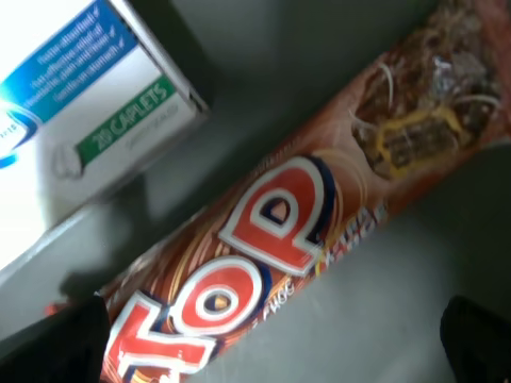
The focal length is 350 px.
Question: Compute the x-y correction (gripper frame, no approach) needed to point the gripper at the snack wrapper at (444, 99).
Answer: Aligning the claw with the snack wrapper at (444, 99) in the end effector's frame takes 51 millimetres to the right and 52 millimetres up.

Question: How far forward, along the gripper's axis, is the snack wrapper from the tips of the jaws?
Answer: Still 32 millimetres.

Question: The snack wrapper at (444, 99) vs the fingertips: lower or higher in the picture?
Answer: In the picture, the snack wrapper at (444, 99) appears higher than the fingertips.

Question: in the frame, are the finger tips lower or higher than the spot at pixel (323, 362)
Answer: In the frame, the finger tips appear higher than the spot at pixel (323, 362).

